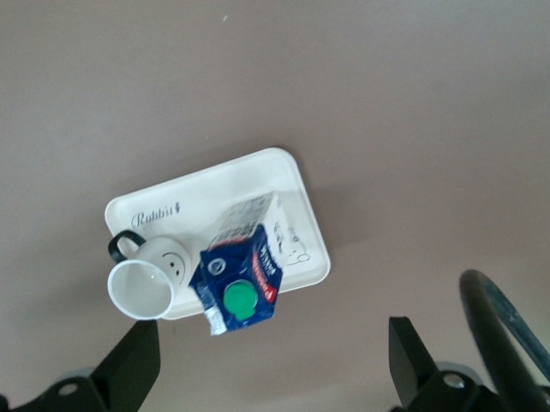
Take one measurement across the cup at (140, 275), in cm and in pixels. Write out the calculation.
Physical size ≈ 9.4 cm
Edges: (110, 270), (180, 283)
Size in pixels = √((180 - 110)² + (283 - 270)²) = 71 px
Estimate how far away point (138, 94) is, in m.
0.545
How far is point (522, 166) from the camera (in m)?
0.528
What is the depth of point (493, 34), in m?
0.482
